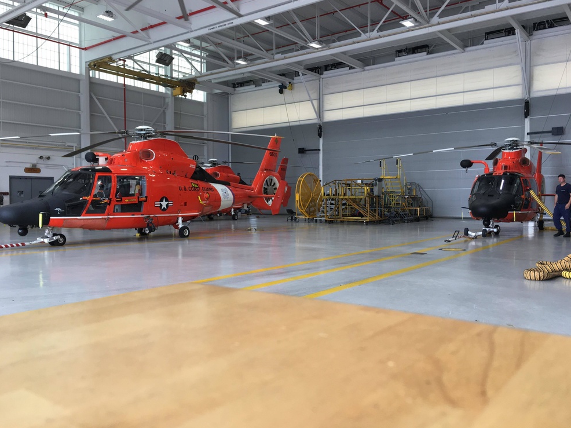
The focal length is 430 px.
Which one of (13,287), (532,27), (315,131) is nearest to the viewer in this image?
(13,287)

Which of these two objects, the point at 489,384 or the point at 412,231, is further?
the point at 412,231

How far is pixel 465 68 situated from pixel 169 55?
50.1 ft

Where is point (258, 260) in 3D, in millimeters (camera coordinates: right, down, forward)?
(-476, 819, 7566)

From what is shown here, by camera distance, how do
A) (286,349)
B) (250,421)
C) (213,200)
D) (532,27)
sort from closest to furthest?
(250,421), (286,349), (213,200), (532,27)

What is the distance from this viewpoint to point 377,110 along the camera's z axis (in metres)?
23.7

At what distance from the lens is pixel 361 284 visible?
537 cm

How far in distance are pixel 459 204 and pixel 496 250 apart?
13182 millimetres

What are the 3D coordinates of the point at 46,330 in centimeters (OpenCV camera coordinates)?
(-192, 93, 343)

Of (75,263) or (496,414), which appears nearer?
(496,414)

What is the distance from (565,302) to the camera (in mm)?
4420

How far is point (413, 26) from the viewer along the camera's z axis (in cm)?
1583

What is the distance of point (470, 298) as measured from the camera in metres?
4.59

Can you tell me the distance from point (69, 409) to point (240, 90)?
29.0 meters

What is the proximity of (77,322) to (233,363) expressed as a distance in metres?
1.70

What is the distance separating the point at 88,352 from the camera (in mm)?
2945

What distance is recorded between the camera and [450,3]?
18.8m

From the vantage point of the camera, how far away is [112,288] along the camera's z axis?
5.14 metres

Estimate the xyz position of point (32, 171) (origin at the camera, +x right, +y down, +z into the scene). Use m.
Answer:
(-12.37, -2.07, 20.92)

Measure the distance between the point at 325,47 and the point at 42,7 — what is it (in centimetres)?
1150

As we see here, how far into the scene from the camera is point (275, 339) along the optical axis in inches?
126

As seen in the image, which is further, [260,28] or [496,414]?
[260,28]

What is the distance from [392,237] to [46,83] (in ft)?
61.9
